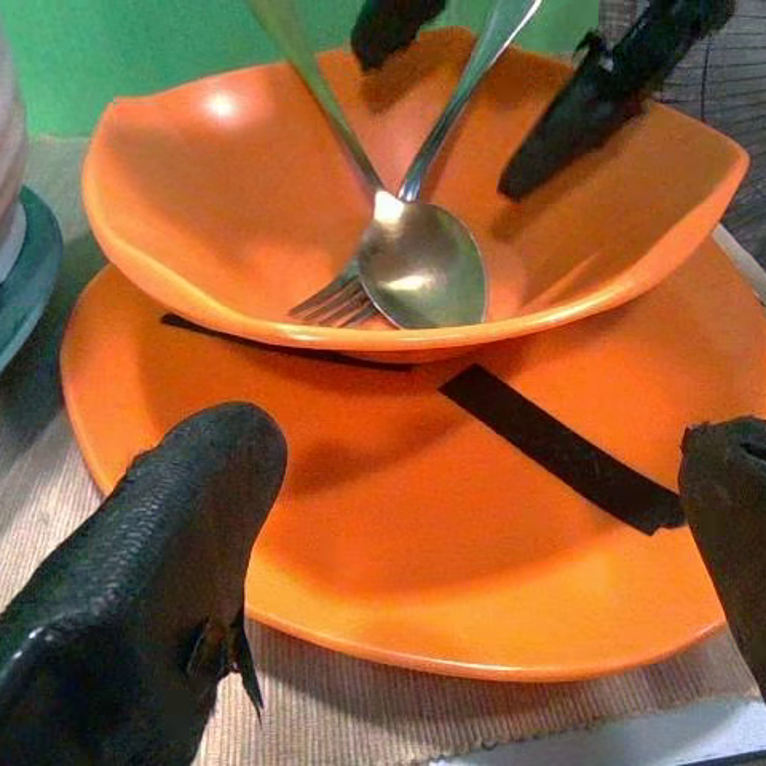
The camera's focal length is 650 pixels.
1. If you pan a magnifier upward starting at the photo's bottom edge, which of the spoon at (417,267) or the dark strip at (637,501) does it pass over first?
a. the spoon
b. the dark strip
b
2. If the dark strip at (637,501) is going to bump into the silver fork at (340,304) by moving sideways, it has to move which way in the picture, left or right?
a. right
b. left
b
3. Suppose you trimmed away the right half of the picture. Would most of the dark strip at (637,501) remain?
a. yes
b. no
b
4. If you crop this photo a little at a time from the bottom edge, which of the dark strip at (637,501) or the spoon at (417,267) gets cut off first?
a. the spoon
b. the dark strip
b
